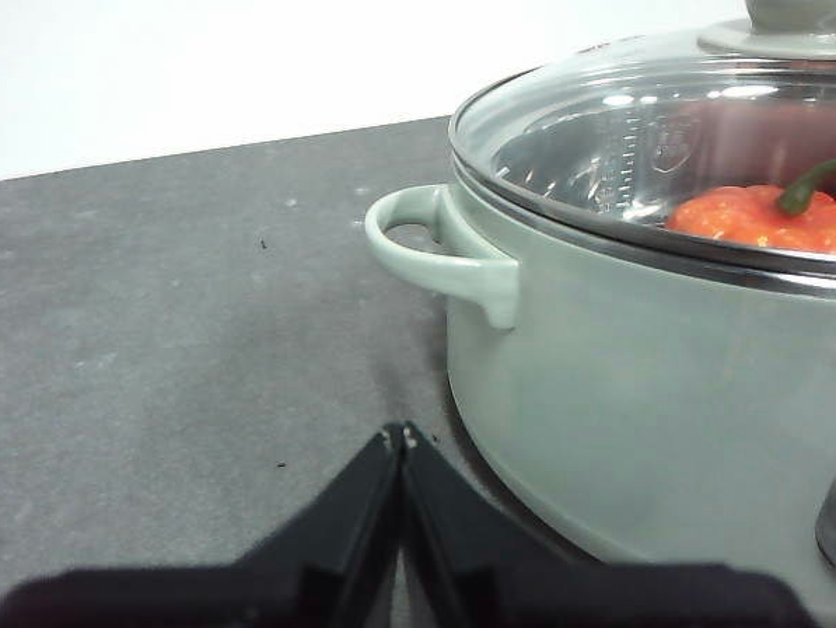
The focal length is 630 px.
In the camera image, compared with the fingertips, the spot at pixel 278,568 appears lower.
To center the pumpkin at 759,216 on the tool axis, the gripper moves 14.2 cm right and 2.0 cm up.
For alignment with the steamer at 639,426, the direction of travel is right.
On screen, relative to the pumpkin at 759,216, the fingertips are lower.
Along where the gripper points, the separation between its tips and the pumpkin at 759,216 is 13.4 cm.
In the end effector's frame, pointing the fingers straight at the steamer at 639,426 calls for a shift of 6.9 cm right and 2.2 cm down.
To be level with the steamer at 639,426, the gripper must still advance 4.5 cm.
